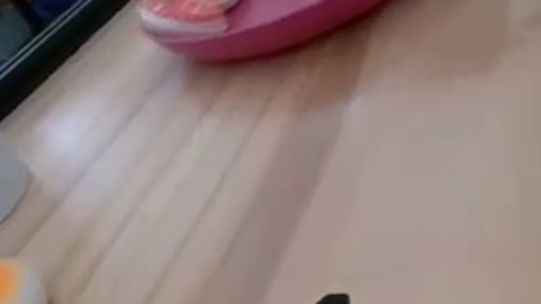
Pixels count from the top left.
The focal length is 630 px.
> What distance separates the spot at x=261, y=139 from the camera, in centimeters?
29 centimeters
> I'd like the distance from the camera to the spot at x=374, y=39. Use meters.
0.33 meters
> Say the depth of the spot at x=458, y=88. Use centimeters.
26 centimeters
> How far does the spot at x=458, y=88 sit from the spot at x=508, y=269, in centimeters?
11 centimeters
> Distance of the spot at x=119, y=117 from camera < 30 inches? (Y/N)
Y
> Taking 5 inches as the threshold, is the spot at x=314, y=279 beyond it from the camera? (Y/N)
Y
